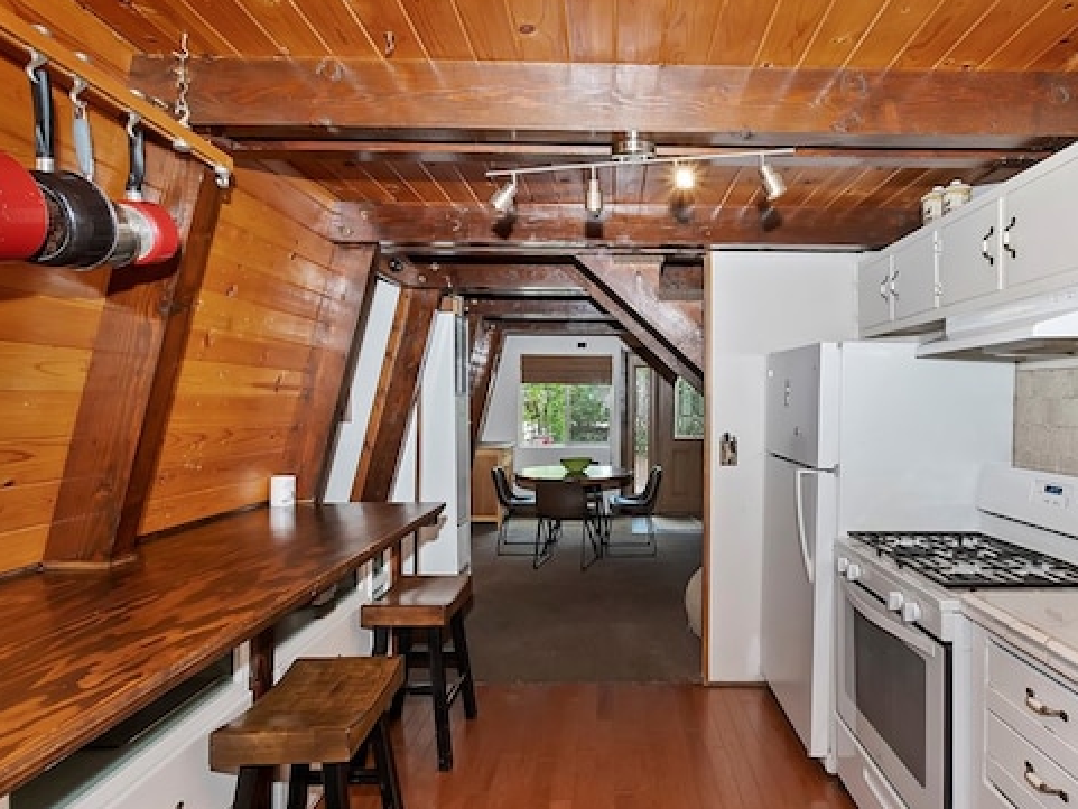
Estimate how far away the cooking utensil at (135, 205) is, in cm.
140.0
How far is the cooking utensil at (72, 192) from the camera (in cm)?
116.3
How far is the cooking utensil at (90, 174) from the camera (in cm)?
127.3
